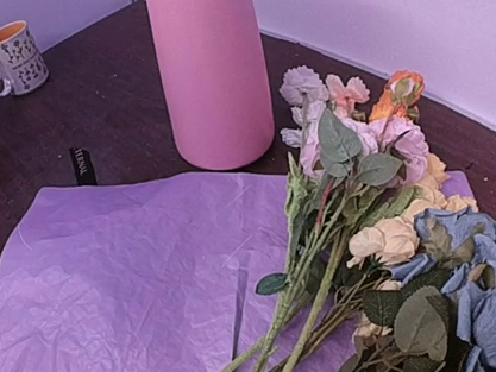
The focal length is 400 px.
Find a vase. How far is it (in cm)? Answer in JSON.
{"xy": [209, 51], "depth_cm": 35.4}
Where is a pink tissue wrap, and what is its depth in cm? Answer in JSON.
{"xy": [125, 300], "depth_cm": 37.0}
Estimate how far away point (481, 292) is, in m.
0.217
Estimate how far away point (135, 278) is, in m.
0.384
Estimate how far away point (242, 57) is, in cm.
37.0
